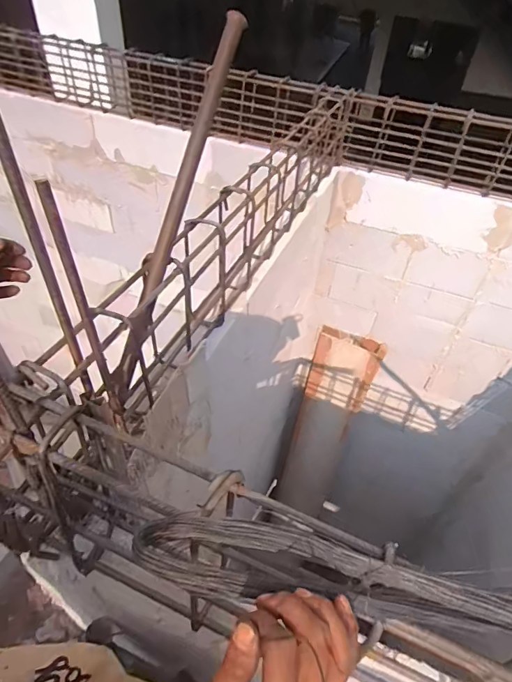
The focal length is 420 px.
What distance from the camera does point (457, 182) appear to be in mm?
1525

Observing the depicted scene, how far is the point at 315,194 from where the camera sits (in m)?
1.47

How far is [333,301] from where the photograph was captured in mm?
2002

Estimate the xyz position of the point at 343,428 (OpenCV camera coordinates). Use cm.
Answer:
(47.8, 47.8, 228.3)

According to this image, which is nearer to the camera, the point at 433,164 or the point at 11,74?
the point at 433,164

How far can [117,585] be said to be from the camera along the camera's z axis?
21.72 inches

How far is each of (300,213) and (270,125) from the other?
22.46 inches

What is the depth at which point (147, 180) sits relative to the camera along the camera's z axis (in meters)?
2.07

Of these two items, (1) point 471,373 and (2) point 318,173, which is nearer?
(2) point 318,173

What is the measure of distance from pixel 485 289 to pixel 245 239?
3.614 feet

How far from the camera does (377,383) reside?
7.337 feet

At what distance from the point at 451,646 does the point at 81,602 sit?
527 millimetres

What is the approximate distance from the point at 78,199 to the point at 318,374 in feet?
5.18

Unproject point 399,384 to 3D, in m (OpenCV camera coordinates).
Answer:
(0.744, 0.226, 2.168)

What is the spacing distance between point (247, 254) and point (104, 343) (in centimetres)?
54.1

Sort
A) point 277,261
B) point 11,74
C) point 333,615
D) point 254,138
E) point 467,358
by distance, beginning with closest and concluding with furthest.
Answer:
1. point 333,615
2. point 277,261
3. point 254,138
4. point 467,358
5. point 11,74

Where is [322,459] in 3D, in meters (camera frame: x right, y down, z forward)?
(0.379, 0.672, 2.374)

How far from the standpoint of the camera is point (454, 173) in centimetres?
150.9

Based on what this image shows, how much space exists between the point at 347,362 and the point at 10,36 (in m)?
2.16

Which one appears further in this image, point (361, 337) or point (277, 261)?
point (361, 337)

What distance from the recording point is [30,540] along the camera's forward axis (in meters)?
0.56

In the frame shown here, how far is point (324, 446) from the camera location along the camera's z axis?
234.8 centimetres

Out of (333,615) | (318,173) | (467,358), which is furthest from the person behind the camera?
(467,358)
